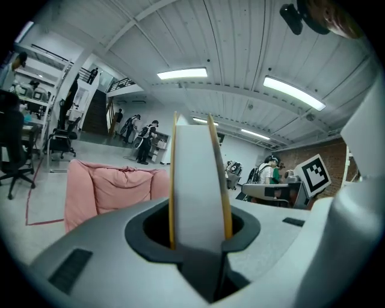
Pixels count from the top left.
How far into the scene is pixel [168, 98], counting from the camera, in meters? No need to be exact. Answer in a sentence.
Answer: In camera coordinates, pixel [168, 98] has a depth of 3.59 meters.
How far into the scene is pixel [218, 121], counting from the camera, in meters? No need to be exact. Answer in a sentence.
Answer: In camera coordinates, pixel [218, 121] has a depth of 3.94 meters.
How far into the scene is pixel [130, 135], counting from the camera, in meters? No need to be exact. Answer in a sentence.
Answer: In camera coordinates, pixel [130, 135] has a depth of 3.84 meters.
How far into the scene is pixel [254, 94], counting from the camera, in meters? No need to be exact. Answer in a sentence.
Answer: In camera coordinates, pixel [254, 94] has a depth of 1.67 meters.
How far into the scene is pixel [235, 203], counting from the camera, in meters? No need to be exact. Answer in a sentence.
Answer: In camera coordinates, pixel [235, 203] has a depth of 0.08 meters.
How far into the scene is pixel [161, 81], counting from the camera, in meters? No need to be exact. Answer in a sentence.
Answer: In camera coordinates, pixel [161, 81] has a depth of 2.53 meters.
